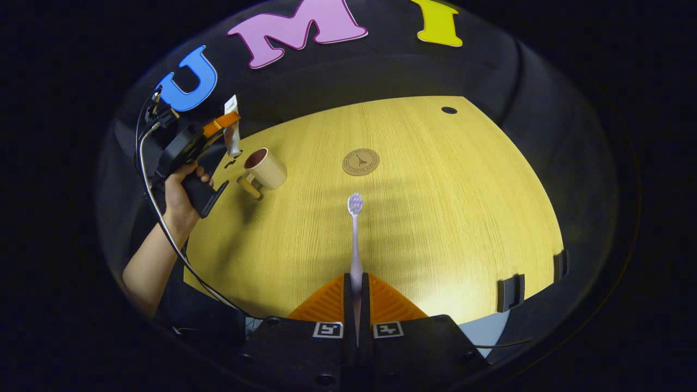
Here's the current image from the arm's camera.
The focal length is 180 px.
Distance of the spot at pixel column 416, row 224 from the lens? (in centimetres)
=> Roughly 29 cm.
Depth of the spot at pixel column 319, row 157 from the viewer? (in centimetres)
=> Roughly 45 cm.
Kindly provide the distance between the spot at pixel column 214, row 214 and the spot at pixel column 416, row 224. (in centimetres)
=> Roughly 58 cm.
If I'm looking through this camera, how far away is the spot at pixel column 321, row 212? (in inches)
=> Roughly 14 in.
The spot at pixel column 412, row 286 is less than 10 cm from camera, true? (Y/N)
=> N.
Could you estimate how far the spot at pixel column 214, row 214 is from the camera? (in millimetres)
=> Roughly 443 mm.
